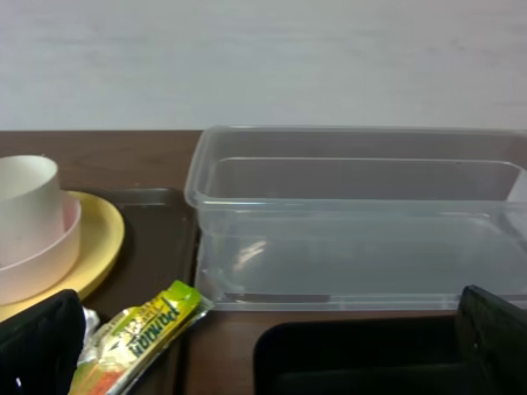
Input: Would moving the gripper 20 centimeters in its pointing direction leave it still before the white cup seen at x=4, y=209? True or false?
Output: false
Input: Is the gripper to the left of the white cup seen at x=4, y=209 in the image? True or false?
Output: false
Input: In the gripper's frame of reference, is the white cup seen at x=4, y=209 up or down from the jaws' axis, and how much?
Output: 5.9 centimeters down
